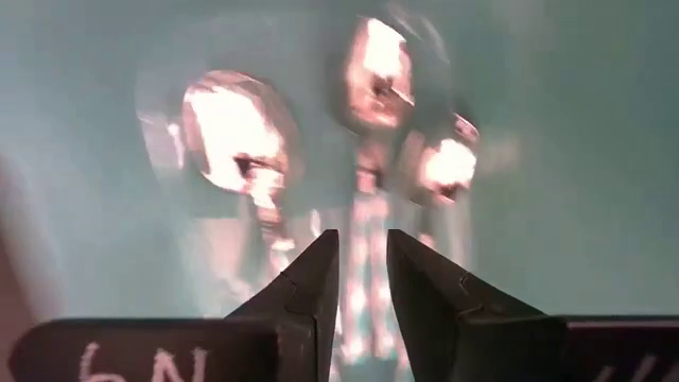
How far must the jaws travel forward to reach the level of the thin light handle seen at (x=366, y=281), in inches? The thin light handle seen at (x=366, y=281) is 2.5 inches ahead.
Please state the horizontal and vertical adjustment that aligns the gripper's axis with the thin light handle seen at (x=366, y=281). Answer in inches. To center the thin light handle seen at (x=366, y=281) on the tool axis, the gripper moves 0.2 inches right and 2.3 inches down.
